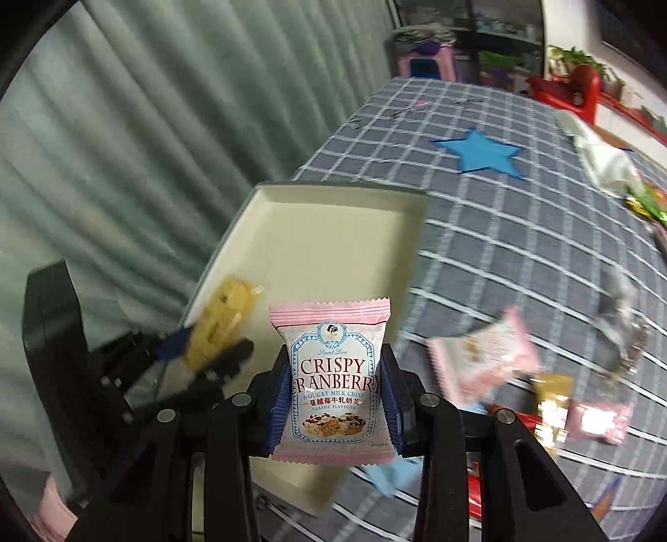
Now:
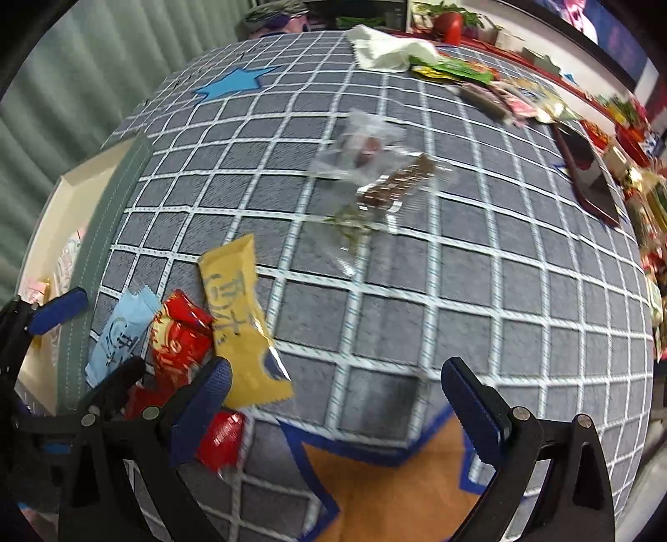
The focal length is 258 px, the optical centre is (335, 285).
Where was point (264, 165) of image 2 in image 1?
[565, 302]
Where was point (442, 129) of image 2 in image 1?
[649, 287]
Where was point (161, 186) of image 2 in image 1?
[462, 280]
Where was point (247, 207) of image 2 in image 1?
[558, 344]
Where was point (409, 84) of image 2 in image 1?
[626, 218]
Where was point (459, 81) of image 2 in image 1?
[652, 220]
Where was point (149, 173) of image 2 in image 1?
[431, 248]
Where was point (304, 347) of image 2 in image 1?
[574, 455]
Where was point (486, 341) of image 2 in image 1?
[634, 451]
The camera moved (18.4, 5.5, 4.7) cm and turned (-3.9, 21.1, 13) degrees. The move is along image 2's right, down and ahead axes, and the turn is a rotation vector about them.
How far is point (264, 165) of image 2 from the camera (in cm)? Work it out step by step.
Match in image 1: (565, 302)
Lens distortion: too large to triangulate
Depth: about 17.7 cm
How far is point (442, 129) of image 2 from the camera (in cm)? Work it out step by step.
Match in image 1: (649, 287)
Lens distortion: too large to triangulate
Depth: about 18.5 cm
